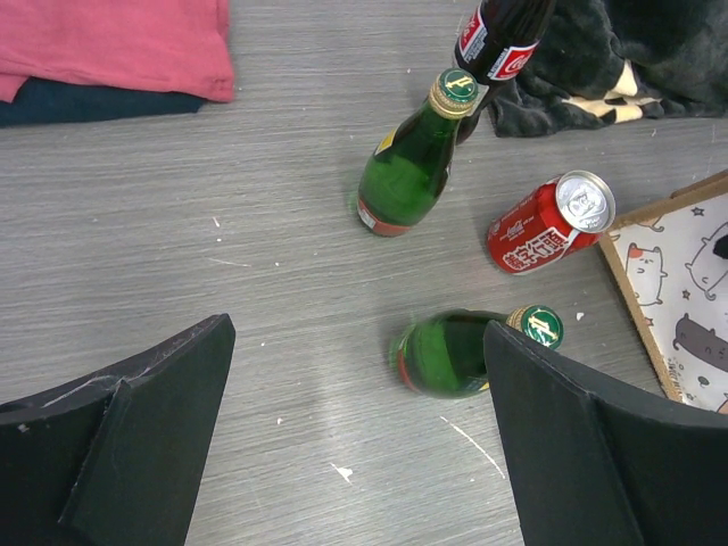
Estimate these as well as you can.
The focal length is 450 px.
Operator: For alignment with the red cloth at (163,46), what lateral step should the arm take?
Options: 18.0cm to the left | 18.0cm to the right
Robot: 18.0cm to the left
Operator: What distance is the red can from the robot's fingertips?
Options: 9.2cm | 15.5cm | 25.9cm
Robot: 25.9cm
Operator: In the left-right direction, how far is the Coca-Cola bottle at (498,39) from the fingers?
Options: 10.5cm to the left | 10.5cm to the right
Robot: 10.5cm to the right
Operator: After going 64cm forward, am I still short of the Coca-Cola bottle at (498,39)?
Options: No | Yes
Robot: No
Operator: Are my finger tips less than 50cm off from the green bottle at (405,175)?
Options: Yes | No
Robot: Yes
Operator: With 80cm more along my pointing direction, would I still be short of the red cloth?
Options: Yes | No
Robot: No
